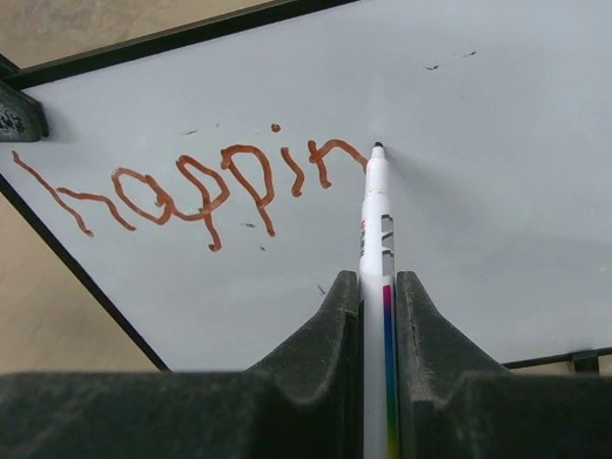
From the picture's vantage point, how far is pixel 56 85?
0.637 ft

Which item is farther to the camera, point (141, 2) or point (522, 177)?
point (141, 2)

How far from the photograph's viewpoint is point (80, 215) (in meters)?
0.233

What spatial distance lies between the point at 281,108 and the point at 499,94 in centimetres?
7.9

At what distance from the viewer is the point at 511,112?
176 mm

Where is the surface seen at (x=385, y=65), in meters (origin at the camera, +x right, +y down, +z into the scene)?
(0.028, -0.056, 0.172)

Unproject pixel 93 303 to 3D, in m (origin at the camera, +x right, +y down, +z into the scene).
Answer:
(-0.148, 0.053, 0.388)

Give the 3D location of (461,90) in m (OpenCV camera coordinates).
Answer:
(0.055, -0.049, 0.174)

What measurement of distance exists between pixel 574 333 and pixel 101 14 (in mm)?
432

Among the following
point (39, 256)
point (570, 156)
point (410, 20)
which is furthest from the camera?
point (39, 256)

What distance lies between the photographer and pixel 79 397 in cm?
3.6

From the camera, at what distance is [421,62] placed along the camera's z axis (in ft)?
0.557

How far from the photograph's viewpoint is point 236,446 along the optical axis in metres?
0.033

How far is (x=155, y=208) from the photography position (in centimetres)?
22.6

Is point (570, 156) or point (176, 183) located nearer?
point (570, 156)

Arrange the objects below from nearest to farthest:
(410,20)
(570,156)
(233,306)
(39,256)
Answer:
1. (410,20)
2. (570,156)
3. (233,306)
4. (39,256)

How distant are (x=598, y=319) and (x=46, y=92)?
0.258 meters

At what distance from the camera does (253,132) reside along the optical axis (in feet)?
0.646

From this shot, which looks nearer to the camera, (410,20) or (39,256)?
(410,20)

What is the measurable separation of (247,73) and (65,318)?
0.934 feet

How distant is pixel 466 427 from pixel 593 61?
0.559 ft

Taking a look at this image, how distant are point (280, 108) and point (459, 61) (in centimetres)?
6.6

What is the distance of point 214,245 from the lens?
0.776ft
